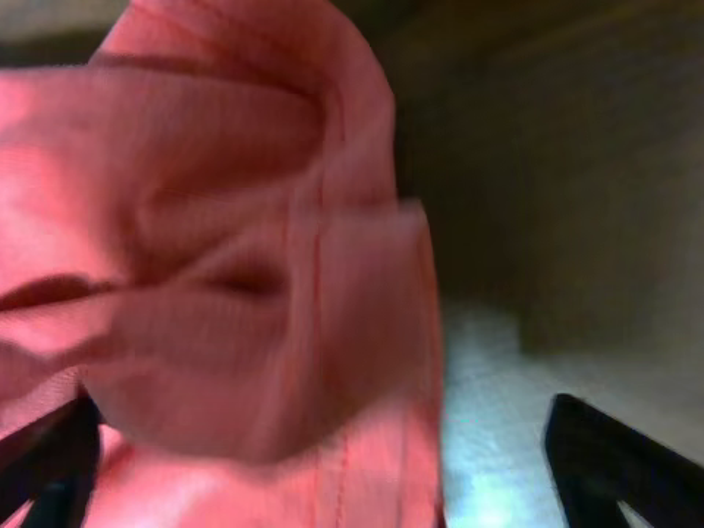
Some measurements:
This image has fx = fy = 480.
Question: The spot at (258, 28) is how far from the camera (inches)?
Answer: 3.8 in

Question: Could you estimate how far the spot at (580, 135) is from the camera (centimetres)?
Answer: 10.2 cm

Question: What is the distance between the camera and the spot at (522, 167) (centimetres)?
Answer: 10.5 cm

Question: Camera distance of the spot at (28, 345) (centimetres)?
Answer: 10.6 cm

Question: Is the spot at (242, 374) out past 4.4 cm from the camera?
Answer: yes

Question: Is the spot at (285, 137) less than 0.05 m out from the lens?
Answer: no

